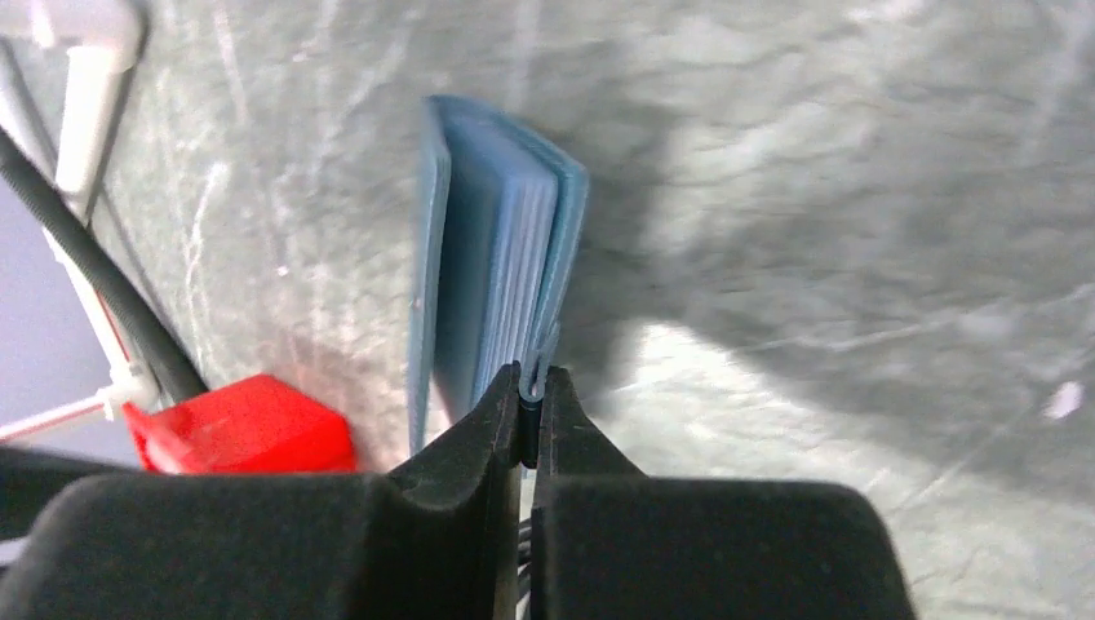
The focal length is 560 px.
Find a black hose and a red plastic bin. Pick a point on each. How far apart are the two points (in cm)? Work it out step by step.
Black hose: pixel (169, 362), depth: about 48.2 cm
Red plastic bin: pixel (252, 426), depth: about 31.0 cm
Gap across the image: about 16.8 cm
Depth gap = 48.2 - 31.0 = 17.2 cm
Distance = sqrt(gap across the image^2 + depth gap^2) = sqrt(16.8^2 + 17.2^2) = 24.0 cm
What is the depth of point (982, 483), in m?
0.12
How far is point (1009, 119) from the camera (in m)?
0.10
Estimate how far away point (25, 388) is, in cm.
63.7
